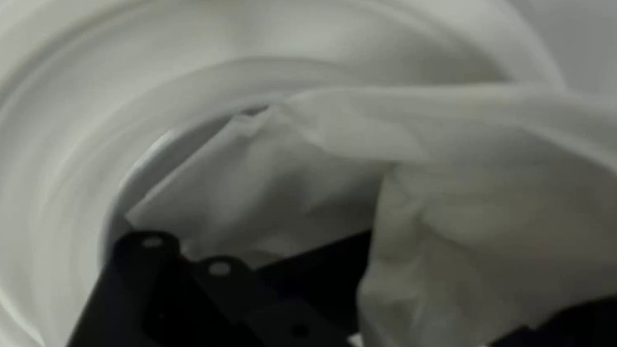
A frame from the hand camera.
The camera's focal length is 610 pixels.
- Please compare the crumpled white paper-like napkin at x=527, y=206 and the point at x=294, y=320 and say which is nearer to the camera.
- The point at x=294, y=320.
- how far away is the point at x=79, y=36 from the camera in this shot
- 12.1 cm.
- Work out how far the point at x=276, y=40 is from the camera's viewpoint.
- 13.2 cm.
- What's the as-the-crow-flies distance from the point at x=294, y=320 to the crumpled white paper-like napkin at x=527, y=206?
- 5.9 cm.
